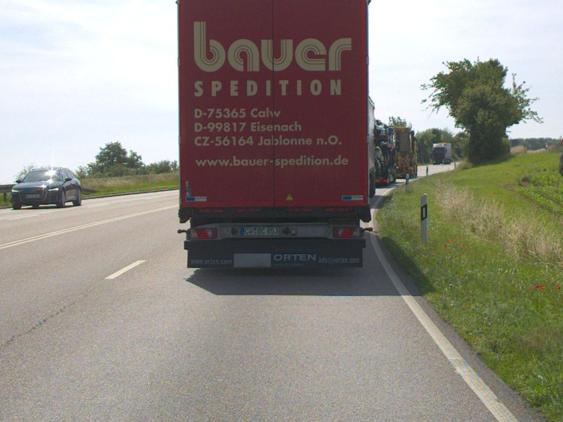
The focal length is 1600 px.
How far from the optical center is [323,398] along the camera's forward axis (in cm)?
1047

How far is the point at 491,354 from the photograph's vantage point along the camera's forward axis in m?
12.8

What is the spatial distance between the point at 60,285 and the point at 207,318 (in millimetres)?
4621

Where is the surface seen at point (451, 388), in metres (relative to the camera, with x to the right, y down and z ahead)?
(1.16, 1.20, 10.89)

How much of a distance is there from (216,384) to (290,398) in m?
0.77

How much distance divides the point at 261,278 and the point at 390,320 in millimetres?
5343

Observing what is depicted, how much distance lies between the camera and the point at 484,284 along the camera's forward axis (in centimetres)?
1838

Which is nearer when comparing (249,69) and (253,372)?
(253,372)

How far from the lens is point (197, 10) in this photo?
20592mm

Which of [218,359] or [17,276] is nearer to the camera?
[218,359]

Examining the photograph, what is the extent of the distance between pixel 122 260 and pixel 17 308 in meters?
8.12

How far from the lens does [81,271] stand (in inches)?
893

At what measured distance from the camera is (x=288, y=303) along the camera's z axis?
1741 centimetres

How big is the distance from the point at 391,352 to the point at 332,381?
1.76 metres

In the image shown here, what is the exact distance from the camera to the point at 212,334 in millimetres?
14364

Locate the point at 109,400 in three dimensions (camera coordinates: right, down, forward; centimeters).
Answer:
(-110, 121, 1026)

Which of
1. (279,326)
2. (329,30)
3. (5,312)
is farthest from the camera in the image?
(329,30)

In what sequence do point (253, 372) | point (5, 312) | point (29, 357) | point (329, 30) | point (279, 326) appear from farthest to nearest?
point (329, 30) → point (5, 312) → point (279, 326) → point (29, 357) → point (253, 372)

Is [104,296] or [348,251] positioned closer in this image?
[104,296]

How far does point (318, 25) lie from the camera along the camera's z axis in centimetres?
2075

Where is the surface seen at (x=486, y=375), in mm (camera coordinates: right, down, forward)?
(1482, 1183, 11547)

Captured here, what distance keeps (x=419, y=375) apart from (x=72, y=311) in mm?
5646

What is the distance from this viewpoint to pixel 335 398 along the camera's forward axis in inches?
413
